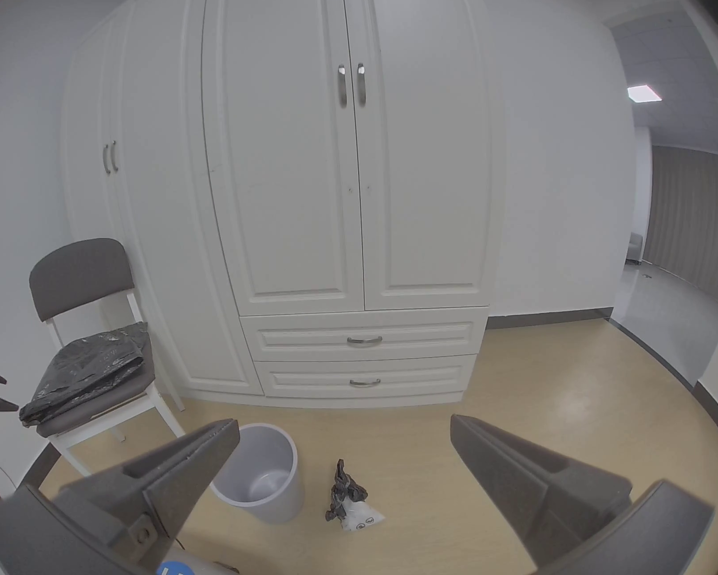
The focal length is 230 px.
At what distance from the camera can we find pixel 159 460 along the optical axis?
0.131 feet

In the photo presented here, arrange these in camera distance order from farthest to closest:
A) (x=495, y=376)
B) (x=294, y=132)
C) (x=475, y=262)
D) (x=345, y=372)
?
(x=495, y=376)
(x=345, y=372)
(x=475, y=262)
(x=294, y=132)

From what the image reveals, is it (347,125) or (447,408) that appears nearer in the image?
(347,125)

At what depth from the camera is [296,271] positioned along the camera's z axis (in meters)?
0.628

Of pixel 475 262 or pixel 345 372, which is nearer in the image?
pixel 475 262

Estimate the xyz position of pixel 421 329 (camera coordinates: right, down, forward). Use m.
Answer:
(0.198, 0.129, 0.703)

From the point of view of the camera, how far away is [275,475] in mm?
556

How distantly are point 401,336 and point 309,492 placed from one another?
0.568m

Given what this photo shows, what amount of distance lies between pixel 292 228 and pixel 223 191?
219mm

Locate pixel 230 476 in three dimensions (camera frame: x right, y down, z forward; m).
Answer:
(-0.343, 0.508, 0.441)

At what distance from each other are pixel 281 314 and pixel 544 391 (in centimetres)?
118.4

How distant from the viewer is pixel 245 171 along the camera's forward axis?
0.523 metres

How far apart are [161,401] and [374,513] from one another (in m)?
0.644

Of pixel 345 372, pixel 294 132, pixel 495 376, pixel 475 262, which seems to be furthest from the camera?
pixel 495 376

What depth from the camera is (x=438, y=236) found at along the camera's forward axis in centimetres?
60.2

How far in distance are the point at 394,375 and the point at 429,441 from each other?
274 millimetres

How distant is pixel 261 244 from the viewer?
59.6 cm

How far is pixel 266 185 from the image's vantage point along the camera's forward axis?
0.540m

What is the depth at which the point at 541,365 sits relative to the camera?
39.48 inches

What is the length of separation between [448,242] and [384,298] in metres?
0.236

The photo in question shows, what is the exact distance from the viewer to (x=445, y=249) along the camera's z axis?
615 mm

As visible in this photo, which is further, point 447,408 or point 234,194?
point 447,408

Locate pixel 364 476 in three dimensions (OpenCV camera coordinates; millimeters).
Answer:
(28, 586, 582)
